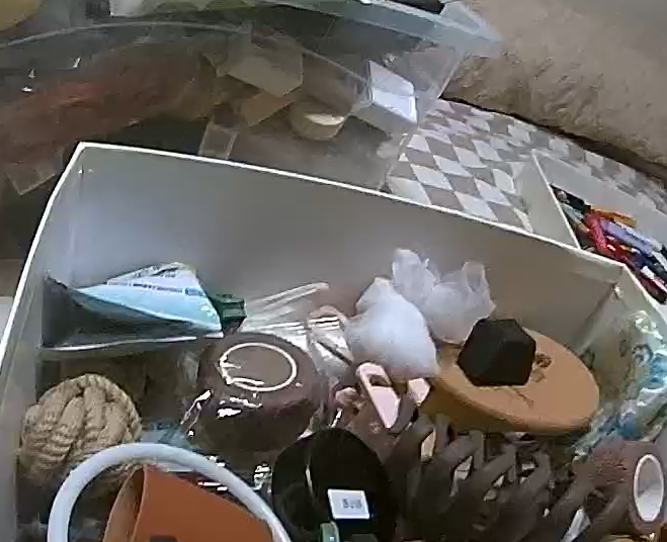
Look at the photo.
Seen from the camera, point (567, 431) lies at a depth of 26.6 cm.
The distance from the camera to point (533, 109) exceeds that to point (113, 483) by 73.4 cm.
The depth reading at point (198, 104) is 33.5 cm.
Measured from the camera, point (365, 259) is 30.4 cm away.
